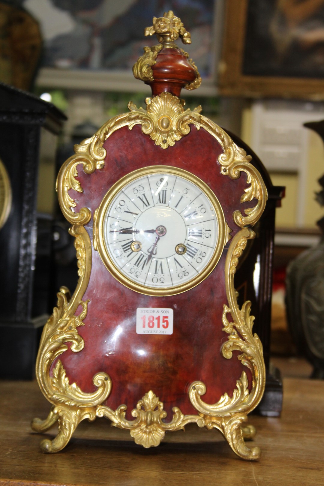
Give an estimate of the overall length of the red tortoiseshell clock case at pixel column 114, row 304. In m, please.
Approx. 0.365 meters
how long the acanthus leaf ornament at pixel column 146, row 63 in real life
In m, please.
Approx. 0.034 meters
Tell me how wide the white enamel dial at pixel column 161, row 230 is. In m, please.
Approx. 0.103 meters
